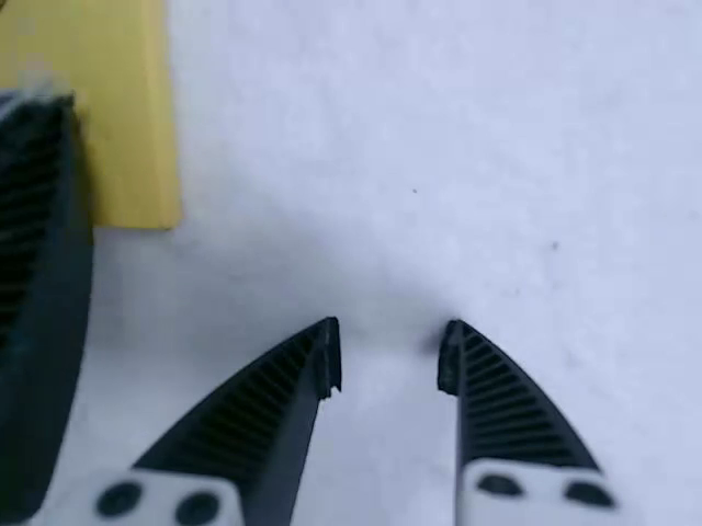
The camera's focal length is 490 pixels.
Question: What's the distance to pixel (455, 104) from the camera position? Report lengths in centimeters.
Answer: 12.3 cm

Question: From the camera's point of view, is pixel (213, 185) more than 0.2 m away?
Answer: no

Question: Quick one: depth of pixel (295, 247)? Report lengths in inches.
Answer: 5.3 in

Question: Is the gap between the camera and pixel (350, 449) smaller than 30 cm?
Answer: yes

